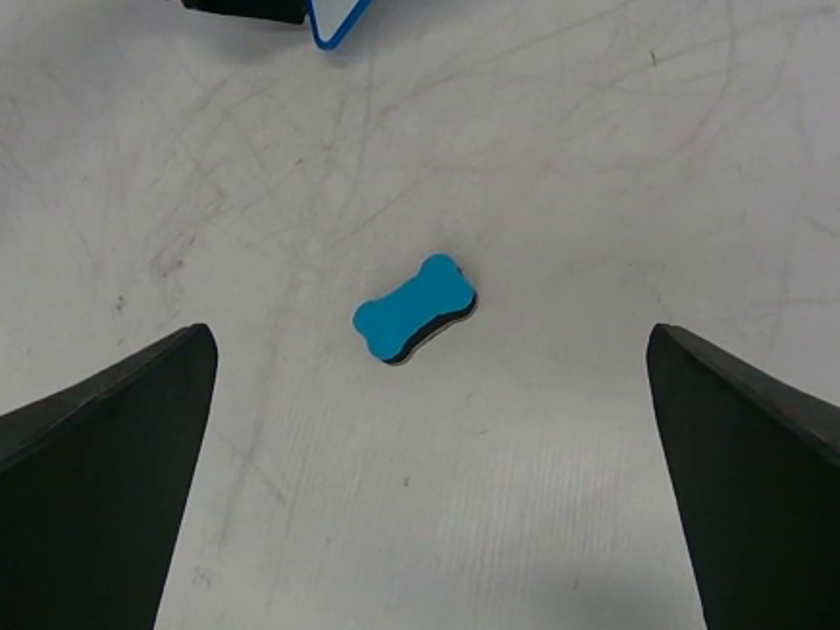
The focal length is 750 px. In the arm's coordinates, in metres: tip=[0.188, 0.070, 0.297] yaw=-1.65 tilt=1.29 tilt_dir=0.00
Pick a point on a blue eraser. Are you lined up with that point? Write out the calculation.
Blue eraser: at (397, 322)
Spot straight below the gripper: (563, 488)
Gap right in the image ≈ -0.092 m
Gap up in the image ≈ 0.096 m
Image right, in the arm's axes = (cos(yaw), sin(yaw)) = (cos(-1.65), sin(-1.65)) = (-0.079, -0.997)
Image up, in the arm's axes = (-sin(yaw), cos(yaw)) = (0.997, -0.079)
Move = gap right × image right + gap up × image up = -0.092 × (-0.079, -0.997) + 0.096 × (0.997, -0.079) = (0.103, 0.084) m
Target = tip + move = (0.188, 0.070) + (0.103, 0.084) = (0.291, 0.154) m
Length of the move = √(0.103² + 0.084²) = 0.133 m
Lined up (within 0.02 m)? 0.133 ≥ 0.02, so no
